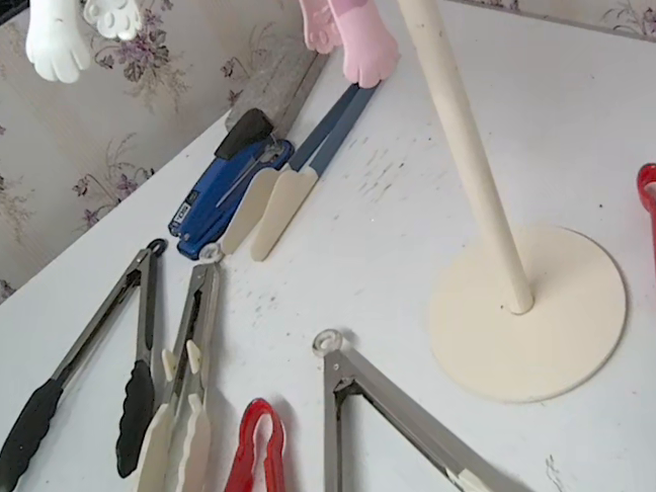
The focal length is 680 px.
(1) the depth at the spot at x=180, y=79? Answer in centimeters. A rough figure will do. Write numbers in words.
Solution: eighty-four centimetres
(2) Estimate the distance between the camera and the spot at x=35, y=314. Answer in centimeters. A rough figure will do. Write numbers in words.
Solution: seventy-two centimetres
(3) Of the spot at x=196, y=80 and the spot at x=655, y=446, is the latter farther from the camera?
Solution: nope
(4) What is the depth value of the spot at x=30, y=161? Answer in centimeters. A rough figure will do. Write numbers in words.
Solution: seventy-eight centimetres
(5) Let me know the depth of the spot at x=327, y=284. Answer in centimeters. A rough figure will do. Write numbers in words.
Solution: fifty-nine centimetres
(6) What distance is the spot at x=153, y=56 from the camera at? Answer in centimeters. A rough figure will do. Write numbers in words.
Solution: eighty-one centimetres
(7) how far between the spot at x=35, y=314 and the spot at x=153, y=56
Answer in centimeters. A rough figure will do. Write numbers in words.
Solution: thirty-one centimetres
